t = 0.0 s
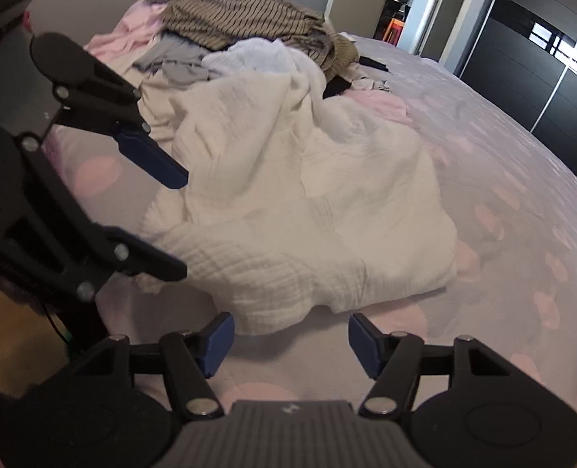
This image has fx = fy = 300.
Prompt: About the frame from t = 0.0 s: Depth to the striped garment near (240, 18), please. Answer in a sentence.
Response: The striped garment near (240, 18) sits about 514 mm away.

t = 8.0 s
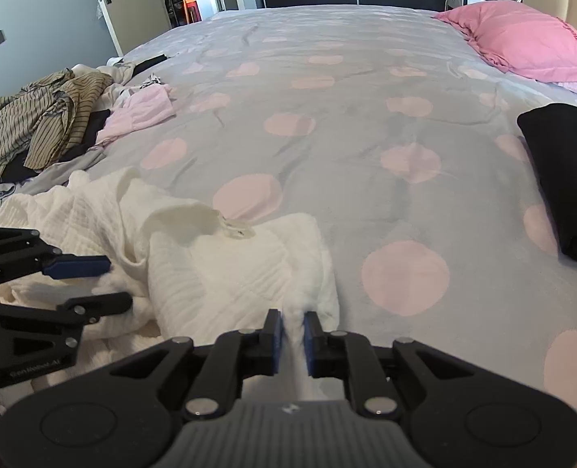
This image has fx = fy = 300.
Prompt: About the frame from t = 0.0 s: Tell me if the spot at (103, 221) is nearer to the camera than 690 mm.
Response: yep

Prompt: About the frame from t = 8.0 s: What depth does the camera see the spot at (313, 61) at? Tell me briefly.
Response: Approximately 564 mm.

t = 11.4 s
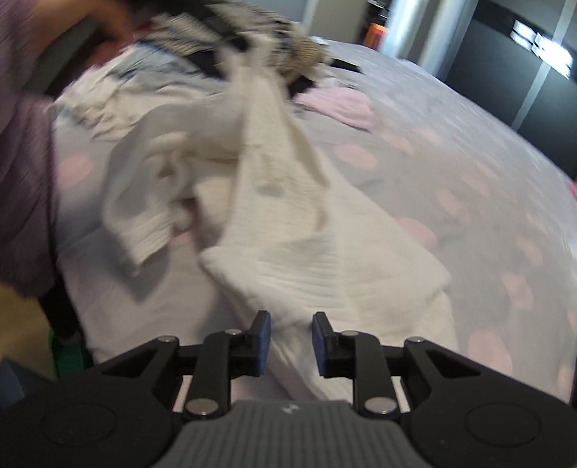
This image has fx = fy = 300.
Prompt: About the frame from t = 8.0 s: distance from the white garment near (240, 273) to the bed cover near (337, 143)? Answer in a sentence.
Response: I'd say 244 mm.

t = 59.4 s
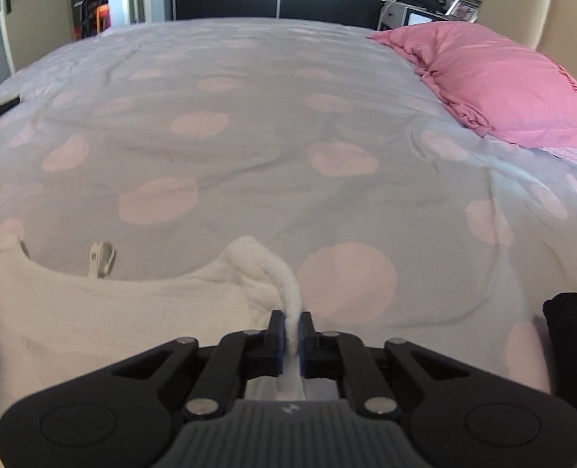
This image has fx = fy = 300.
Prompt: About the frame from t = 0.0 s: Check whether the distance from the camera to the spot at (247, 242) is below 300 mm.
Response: yep

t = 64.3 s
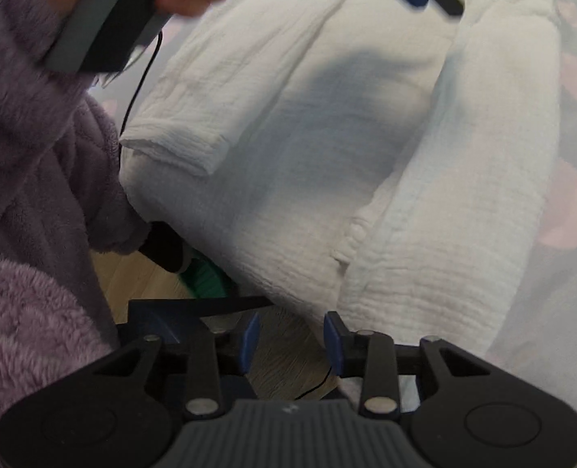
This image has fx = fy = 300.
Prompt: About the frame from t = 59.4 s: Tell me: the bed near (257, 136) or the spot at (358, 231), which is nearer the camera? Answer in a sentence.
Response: The spot at (358, 231) is closer to the camera.

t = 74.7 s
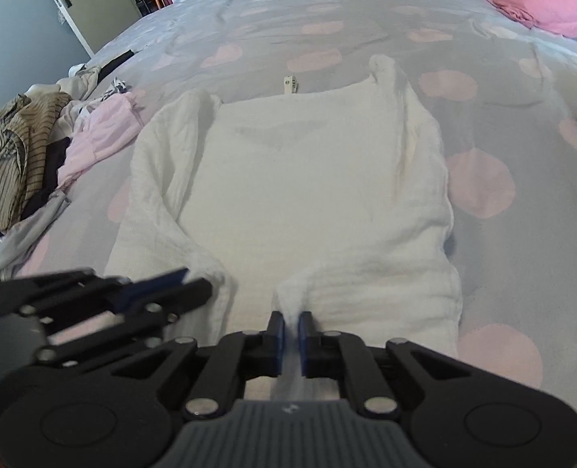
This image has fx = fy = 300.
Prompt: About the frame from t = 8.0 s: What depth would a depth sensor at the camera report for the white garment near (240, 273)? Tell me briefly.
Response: Approximately 168 mm.

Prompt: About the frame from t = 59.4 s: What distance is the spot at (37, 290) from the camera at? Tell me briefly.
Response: Roughly 174 mm from the viewpoint.

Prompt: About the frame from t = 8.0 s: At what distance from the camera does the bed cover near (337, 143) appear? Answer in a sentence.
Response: The camera is 355 mm from the bed cover near (337, 143).

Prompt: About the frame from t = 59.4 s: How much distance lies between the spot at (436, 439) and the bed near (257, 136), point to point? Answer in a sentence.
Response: My estimate is 328 mm.

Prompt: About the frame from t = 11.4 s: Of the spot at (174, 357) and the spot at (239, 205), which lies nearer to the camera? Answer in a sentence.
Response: The spot at (174, 357) is closest.

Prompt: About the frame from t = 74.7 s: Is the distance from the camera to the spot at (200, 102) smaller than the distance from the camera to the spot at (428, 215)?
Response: nope

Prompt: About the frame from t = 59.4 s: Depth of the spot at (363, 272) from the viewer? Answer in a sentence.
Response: Its depth is about 215 mm.

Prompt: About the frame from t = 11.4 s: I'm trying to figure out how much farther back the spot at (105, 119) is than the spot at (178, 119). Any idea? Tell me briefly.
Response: 118 mm.

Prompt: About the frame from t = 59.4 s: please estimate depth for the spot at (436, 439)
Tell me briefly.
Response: Approximately 43 mm.

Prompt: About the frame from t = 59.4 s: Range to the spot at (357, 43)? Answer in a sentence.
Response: It's roughly 758 mm from the lens.

